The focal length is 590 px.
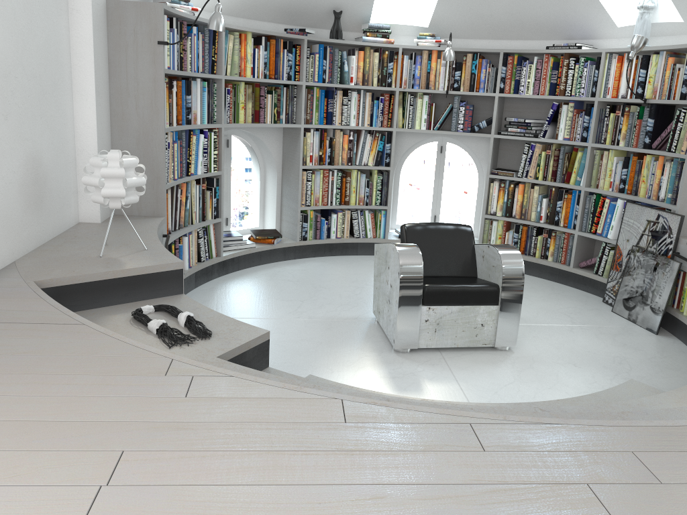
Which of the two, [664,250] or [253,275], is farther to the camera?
[253,275]

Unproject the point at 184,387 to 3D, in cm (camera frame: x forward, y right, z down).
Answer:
(174, -47, 43)

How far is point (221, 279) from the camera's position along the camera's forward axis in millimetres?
5006

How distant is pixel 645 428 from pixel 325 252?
4366 mm

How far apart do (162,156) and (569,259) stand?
143 inches

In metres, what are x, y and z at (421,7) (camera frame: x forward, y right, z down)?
(5.71, 0.75, -2.23)

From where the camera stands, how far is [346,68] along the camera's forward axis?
555 cm

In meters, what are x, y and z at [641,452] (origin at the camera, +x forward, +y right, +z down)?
(1.54, 0.77, 0.55)

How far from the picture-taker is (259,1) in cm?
505

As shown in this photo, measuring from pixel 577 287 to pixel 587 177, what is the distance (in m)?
0.98

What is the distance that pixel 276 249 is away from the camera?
219 inches

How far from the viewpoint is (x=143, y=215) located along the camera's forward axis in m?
4.01

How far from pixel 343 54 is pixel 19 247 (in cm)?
351

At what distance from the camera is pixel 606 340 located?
415 cm

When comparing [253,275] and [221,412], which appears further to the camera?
[253,275]

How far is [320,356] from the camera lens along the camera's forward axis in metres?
3.63

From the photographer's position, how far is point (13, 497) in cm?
124

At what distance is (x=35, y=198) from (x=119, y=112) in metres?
1.00

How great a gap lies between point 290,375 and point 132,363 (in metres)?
0.88

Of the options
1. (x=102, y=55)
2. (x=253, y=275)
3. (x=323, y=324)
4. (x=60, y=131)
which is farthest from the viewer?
(x=253, y=275)

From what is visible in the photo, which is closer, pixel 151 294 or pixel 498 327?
pixel 151 294

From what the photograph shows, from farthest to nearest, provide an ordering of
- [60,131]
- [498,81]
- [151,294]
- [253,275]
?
1. [498,81]
2. [253,275]
3. [60,131]
4. [151,294]

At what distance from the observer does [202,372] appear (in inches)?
72.5
